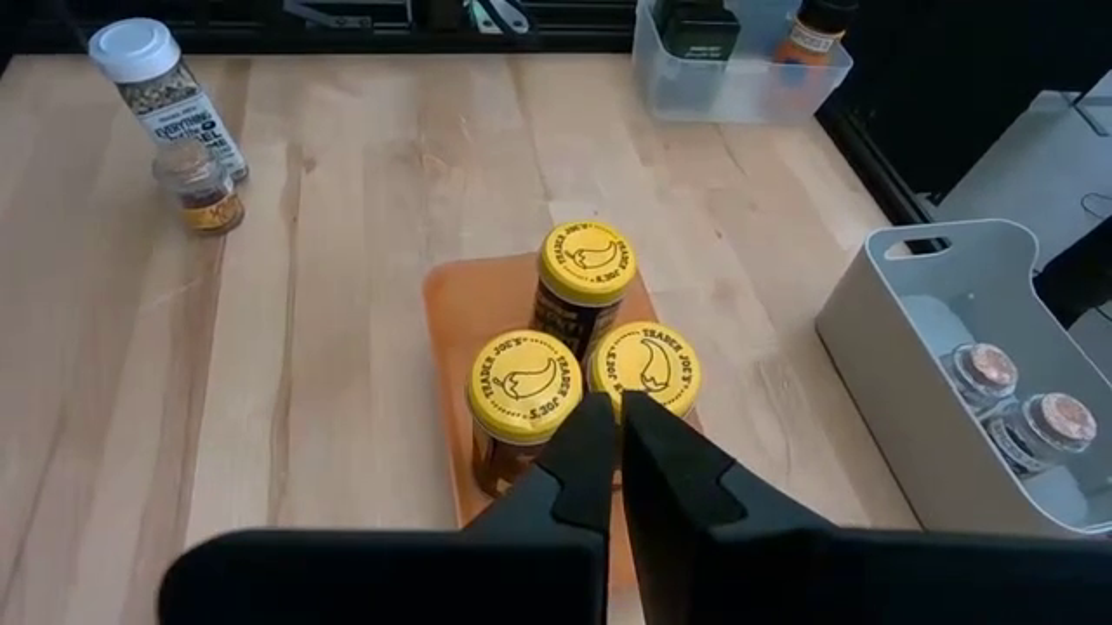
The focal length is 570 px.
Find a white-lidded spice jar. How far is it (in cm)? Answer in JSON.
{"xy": [132, 46], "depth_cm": 32.8}
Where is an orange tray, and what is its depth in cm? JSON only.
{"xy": [476, 289], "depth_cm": 31.9}
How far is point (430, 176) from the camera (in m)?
0.452
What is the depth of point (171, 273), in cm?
37.0
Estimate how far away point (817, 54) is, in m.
0.496
